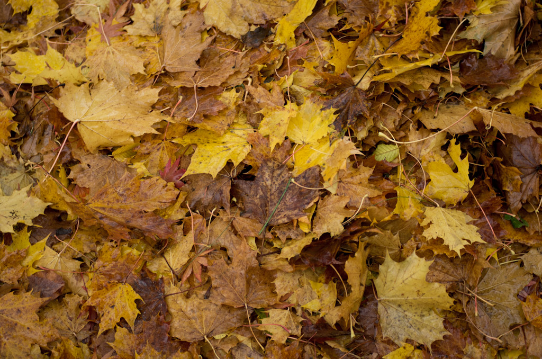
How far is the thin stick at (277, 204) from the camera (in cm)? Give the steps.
Edges: (291, 178), (259, 234)
Physical size: about 8.5 cm
Size in the image = sqrt((291 - 259)^2 + (234 - 178)^2) = 64 px
Focal length: about 860 px
Distance from the camera = focal length * physical size / size in the image = 860 * 8.5 / 64 = 114.2 cm
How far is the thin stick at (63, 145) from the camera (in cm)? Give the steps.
Edges: (77, 118), (48, 172)
Physical size: about 8.5 cm
Size in the image = sqrt((77 - 48)^2 + (172 - 118)^2) = 61 px
Distance from the camera = focal length * physical size / size in the image = 860 * 8.5 / 61 = 119.8 cm
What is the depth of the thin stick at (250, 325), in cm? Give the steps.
Edges: (244, 303), (263, 352)
Physical size: about 6.9 cm
Size in the image = sqrt((263 - 244)^2 + (352 - 303)^2) = 53 px
Distance from the camera = focal length * physical size / size in the image = 860 * 6.9 / 53 = 112.0 cm
